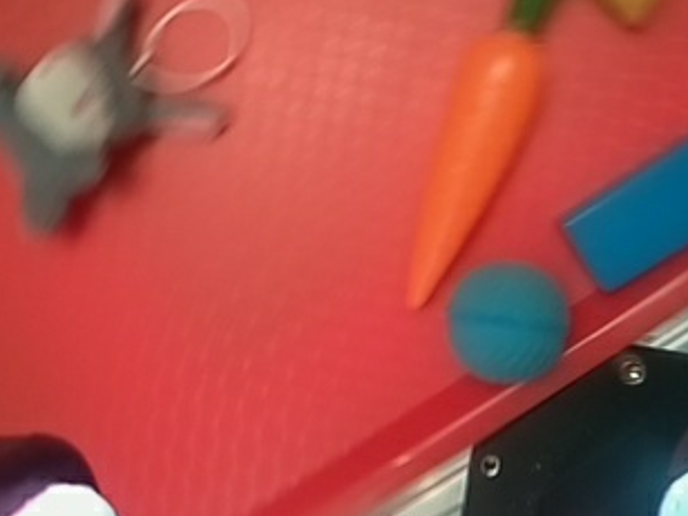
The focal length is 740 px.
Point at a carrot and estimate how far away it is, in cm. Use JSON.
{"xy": [503, 68], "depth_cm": 24.5}
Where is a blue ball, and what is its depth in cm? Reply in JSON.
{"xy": [510, 318], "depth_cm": 23.4}
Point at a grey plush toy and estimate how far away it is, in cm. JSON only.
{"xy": [68, 112], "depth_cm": 24.6}
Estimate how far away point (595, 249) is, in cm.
25.2
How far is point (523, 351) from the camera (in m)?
0.23
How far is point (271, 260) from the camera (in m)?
0.28
